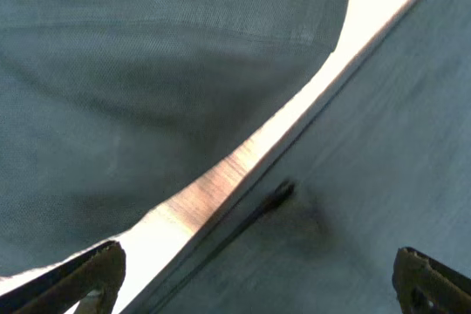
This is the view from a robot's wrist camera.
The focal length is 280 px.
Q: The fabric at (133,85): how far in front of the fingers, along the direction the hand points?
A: Approximately 0.060 m.
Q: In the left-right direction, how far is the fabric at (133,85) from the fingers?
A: 0.058 m left, more or less.
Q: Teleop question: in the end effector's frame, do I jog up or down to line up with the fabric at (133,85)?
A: It's up in the gripper's frame.
